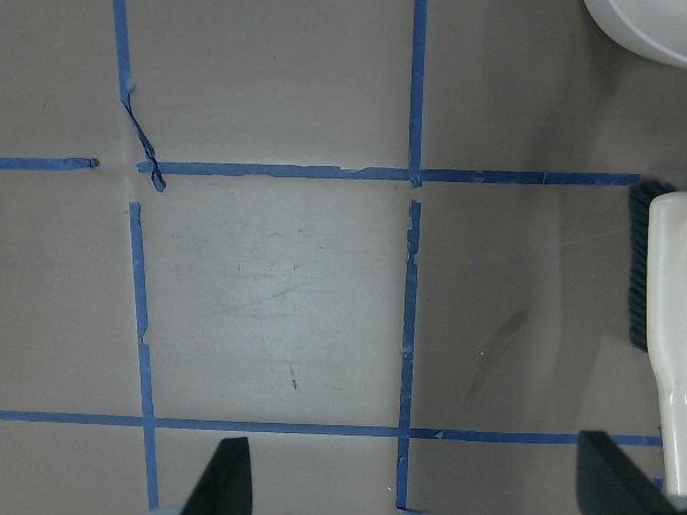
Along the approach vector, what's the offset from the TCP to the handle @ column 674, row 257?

approx. 0.246 m

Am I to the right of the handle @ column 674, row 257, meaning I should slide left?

nope

